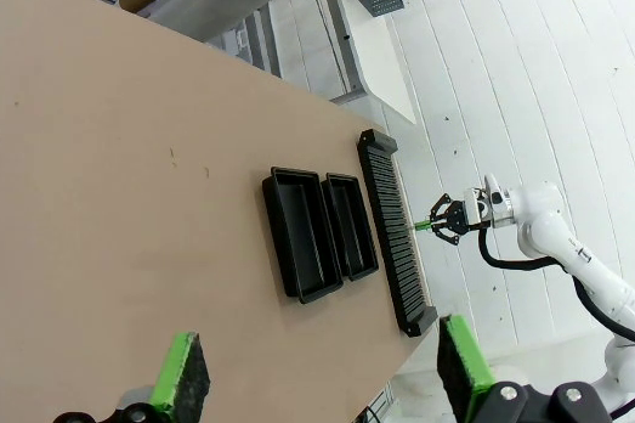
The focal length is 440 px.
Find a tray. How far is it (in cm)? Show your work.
Pixel: (319, 270)
Edges: (287, 169), (316, 297)
Apparent size = sqrt((316 - 287)^2 + (297 - 169)^2) = 131 px
Real size: about 18.7 cm
Depth = focal length * real size / apparent size = 440 * 18.7 / 131 = 62.8 cm
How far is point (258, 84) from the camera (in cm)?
66.2
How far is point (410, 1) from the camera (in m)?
2.19
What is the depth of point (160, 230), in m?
0.41
